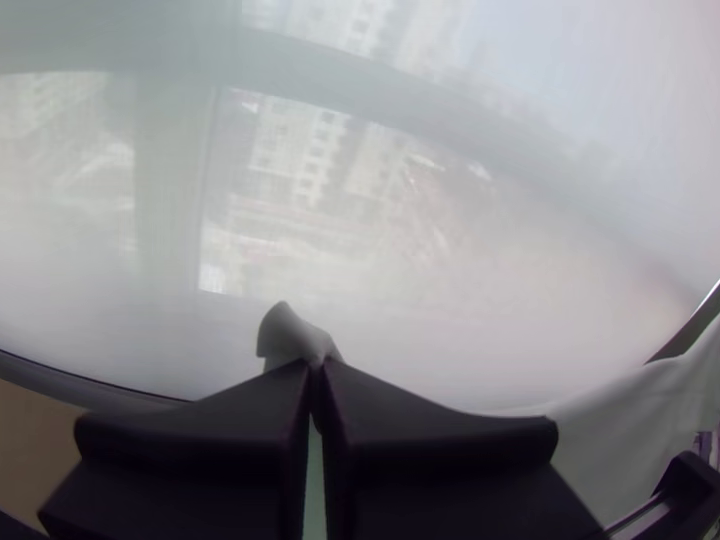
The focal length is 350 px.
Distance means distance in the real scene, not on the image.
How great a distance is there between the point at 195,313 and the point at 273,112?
0.837 feet

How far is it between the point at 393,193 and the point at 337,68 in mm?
140

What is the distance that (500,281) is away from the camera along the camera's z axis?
1.478ft

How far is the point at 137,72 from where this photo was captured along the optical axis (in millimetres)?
211

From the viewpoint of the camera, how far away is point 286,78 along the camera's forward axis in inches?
9.93

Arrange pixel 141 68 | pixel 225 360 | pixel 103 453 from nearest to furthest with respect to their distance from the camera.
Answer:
pixel 103 453 < pixel 141 68 < pixel 225 360

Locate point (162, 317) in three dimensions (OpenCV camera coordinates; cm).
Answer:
(-24.3, 5.9, 37.5)

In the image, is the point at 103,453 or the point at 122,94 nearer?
the point at 103,453

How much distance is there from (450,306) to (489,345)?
0.135m

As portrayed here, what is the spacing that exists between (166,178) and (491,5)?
0.353m

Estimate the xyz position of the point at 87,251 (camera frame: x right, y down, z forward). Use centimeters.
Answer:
(-30.7, -2.3, 30.2)

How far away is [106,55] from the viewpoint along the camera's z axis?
0.630 feet

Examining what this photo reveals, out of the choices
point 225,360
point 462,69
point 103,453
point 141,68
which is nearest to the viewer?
point 103,453

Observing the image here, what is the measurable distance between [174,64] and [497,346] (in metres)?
0.575

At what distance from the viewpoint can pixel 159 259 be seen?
33.0 centimetres

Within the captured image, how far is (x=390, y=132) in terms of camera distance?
30.6 cm

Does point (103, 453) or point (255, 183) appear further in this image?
point (255, 183)

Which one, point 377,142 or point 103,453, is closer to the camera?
point 103,453

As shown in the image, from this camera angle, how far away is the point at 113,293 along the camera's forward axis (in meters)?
0.339

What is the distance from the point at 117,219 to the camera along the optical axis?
29.2 centimetres

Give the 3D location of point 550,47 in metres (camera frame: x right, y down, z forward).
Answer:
(0.207, -0.227, 0.262)

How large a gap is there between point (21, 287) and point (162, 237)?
0.262 meters

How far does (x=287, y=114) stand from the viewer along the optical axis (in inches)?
10.89
